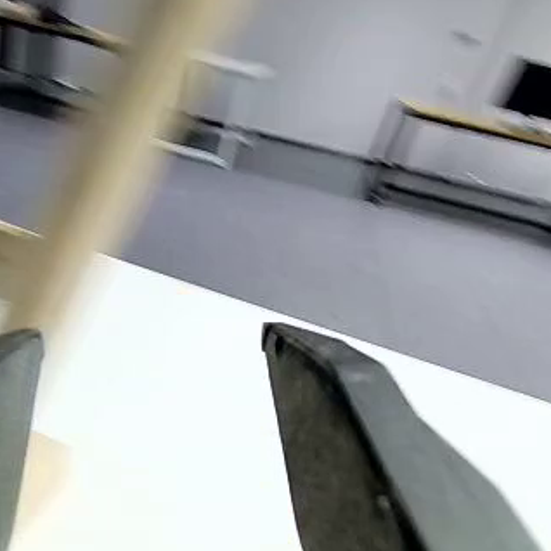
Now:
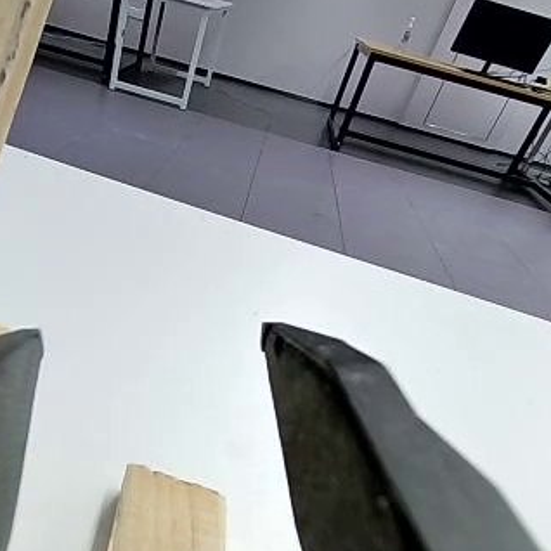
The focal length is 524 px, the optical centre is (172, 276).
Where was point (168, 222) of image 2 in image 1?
[215, 321]
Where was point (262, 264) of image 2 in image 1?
hidden
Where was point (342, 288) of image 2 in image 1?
hidden
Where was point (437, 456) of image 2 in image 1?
on the gripper
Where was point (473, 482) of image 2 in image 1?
on the gripper
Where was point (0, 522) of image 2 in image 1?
on the gripper
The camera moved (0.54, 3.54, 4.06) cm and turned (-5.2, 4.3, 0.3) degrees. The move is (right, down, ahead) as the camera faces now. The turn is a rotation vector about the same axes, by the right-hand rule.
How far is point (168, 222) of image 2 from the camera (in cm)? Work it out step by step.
Same point in image 1: (215, 321)
Lens distortion: small
With the camera's turn undone = (215, 321) rotated by (5.2, -4.3, -0.3) degrees = (176, 273)
Disparity in y = 273 - 222 = 51 px
Pixels from centre = 273 - 276 = -3 px
Depth = (focal length × move down - pixels from centre × move ahead) / disparity = (524 × 3.54 - (-3) × 4.06) / 51 = (1854.96 - (-12.18)) / 51 = 1867.14 / 51 = 36.6 cm
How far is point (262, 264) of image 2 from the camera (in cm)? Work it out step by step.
Same point in image 1: hidden, so can't triangulate
Estimated depth ≈ 34.3 cm
